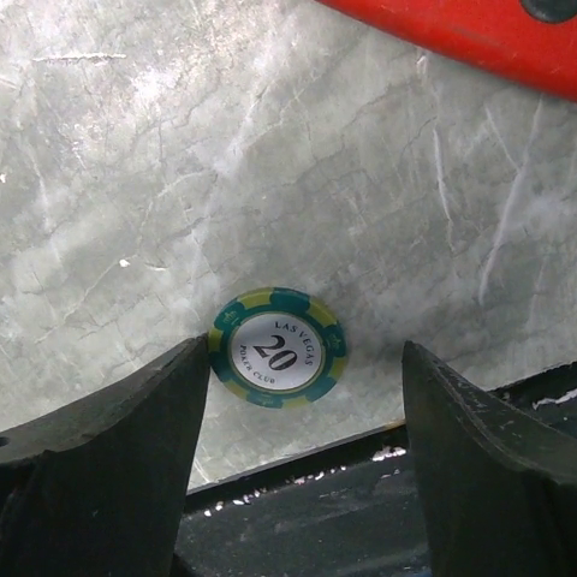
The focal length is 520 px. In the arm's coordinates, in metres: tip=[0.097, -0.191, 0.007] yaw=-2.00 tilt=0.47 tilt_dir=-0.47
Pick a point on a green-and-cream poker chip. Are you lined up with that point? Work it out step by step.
Green-and-cream poker chip: at (279, 349)
Spot straight below the gripper: (304, 349)
Error right in the picture ≈ -0.007 m
Error up in the picture ≈ -0.001 m
Picture right, in the arm's axes = (cos(yaw), sin(yaw)) = (cos(-2.00), sin(-2.00)) = (-0.416, -0.909)
Picture up, in the arm's axes = (-sin(yaw), cos(yaw)) = (0.909, -0.416)
Move = error right × picture right + error up × picture up = -0.007 × (-0.416, -0.909) + (-0.001) × (0.909, -0.416) = (0.002, 0.007) m
Target = tip + move = (0.097, -0.191) + (0.002, 0.007) = (0.099, -0.184) m
Length of the move = √(0.002² + 0.007²) = 0.007 m
Lined up (within 0.02 m)? 0.007 < 0.02, so yes
